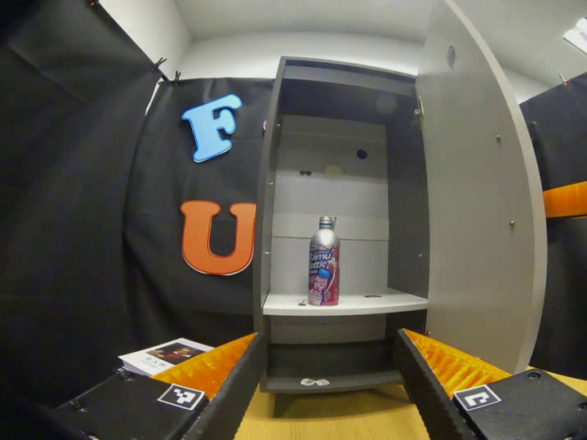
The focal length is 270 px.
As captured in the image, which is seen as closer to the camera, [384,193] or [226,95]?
[384,193]

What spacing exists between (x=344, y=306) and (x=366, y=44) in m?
2.25

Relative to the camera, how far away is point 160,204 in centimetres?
93.8

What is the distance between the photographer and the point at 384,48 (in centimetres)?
163.5

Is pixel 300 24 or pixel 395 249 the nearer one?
pixel 395 249

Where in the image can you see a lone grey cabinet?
(276, 193)

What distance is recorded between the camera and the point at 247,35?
5.742ft

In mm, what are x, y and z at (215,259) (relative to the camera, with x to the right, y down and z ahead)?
(-283, 158, 906)

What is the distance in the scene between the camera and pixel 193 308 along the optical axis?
87.5cm

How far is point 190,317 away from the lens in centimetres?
87.1

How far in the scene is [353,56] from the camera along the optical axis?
5.396 feet

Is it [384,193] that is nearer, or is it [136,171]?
[384,193]

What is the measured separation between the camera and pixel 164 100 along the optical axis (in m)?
1.04

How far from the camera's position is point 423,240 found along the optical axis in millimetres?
546

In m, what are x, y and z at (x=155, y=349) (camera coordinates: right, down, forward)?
(-0.400, 0.396, 0.564)

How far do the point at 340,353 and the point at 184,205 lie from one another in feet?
2.60

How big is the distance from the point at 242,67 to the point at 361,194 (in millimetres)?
1651

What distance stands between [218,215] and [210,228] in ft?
0.20
